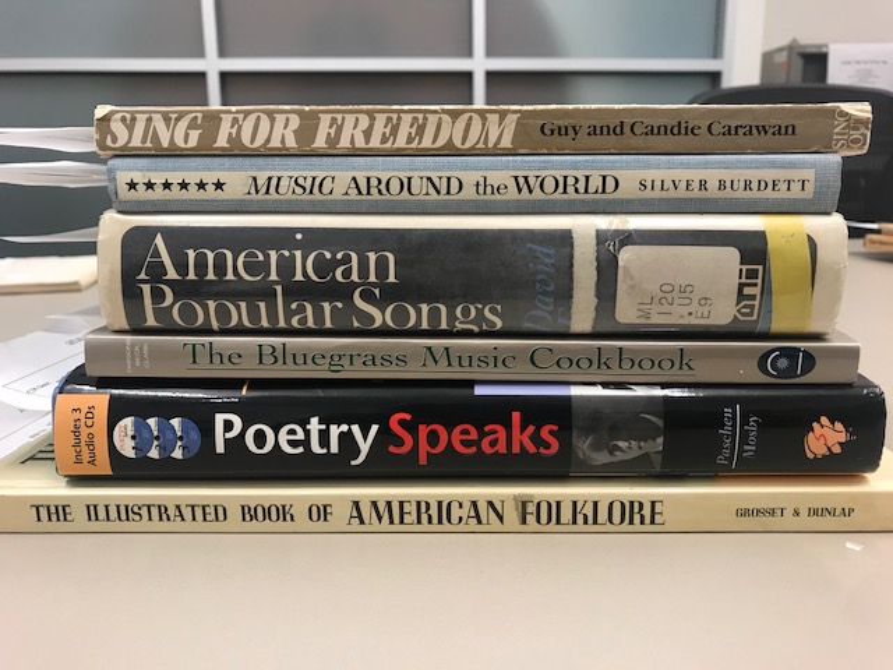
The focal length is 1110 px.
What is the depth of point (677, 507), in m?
0.36
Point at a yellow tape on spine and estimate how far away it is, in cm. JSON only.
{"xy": [789, 274], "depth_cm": 34.6}
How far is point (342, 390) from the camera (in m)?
0.36
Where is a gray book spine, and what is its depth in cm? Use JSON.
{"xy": [475, 356], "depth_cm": 35.6}
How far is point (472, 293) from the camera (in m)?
0.35
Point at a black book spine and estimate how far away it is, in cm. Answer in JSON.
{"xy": [461, 429], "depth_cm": 35.7}
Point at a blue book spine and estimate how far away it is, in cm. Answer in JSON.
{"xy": [477, 182], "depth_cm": 35.2}
